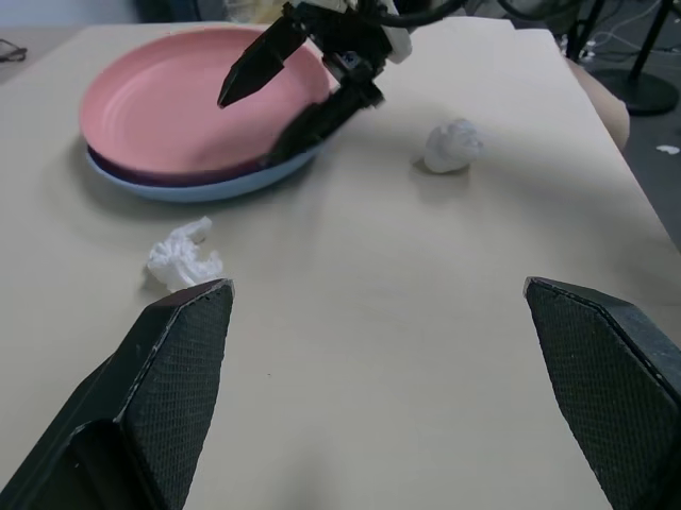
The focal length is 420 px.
(1) Could you tell me the width of the white tissue wad at pixel 452,146, in millimeters? Tell me briefly.
Solution: Best guess: 39 millimeters.
(2) Tell me which of the white tissue wad at pixel 452,146 and the salmon pink plate at pixel 152,119 is more distant from the lens. Tell me briefly.
Solution: The salmon pink plate.
(3) The light blue plate at pixel 245,185 is how far from the white tissue wad at pixel 452,146, in millimeters? Answer in a sentence.
Solution: That's roughly 144 millimeters.
(4) Distance of the light blue plate at pixel 245,185 from the lens, in millimeters? Answer in a sentence.
Solution: I'd estimate 273 millimeters.
